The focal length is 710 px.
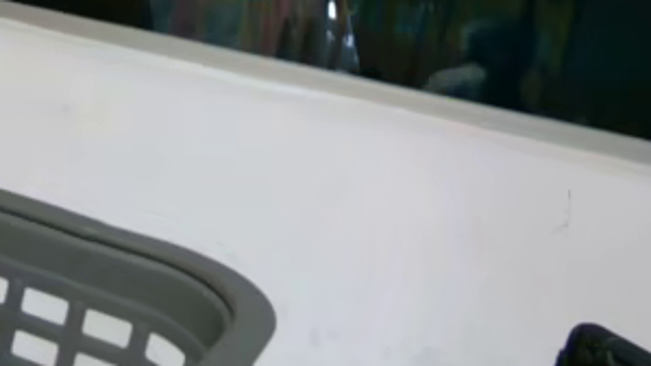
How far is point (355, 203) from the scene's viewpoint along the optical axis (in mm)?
671

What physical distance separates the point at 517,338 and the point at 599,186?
0.501 feet

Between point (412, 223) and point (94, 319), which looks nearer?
point (94, 319)

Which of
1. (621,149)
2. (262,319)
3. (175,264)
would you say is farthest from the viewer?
(621,149)

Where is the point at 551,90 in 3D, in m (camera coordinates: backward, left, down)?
(-0.682, -0.203, -0.086)

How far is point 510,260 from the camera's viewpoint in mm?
671

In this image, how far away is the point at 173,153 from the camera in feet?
2.21

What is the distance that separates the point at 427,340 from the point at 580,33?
31.0 centimetres

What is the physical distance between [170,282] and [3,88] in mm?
448

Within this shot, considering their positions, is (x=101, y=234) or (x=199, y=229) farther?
(x=199, y=229)

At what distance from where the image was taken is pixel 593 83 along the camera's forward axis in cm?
67.9

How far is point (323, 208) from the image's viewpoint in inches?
26.50

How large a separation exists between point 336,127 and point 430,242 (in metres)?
0.13

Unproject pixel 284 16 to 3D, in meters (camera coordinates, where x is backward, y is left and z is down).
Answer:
(-0.685, 0.041, -0.163)

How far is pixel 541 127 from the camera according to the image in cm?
67.0

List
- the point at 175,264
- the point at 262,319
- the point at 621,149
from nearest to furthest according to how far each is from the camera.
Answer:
1. the point at 262,319
2. the point at 175,264
3. the point at 621,149

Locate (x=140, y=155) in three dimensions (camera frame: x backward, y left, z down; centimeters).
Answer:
(-67.6, 18.1, -2.6)

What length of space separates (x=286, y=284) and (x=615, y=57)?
1.186ft

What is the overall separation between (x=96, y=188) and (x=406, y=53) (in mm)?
328

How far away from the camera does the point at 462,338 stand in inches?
26.90

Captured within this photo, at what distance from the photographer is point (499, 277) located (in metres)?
0.67

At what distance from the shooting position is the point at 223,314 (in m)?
0.30
